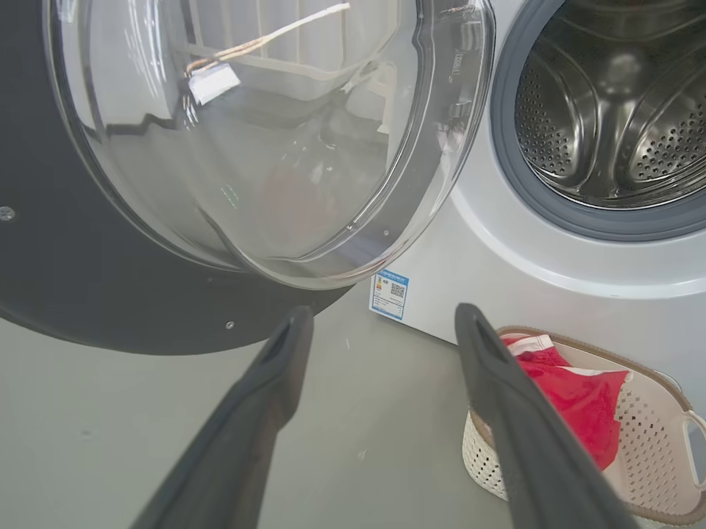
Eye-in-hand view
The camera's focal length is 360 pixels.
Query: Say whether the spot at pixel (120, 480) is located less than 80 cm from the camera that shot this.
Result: Yes
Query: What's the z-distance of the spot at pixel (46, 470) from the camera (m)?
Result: About 0.459 m
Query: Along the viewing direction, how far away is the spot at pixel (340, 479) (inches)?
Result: About 19.3 in
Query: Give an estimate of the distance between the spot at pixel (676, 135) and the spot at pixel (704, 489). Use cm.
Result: About 61.3 cm
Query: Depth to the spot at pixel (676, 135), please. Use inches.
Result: About 24.4 in
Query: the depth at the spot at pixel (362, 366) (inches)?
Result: About 25.0 in
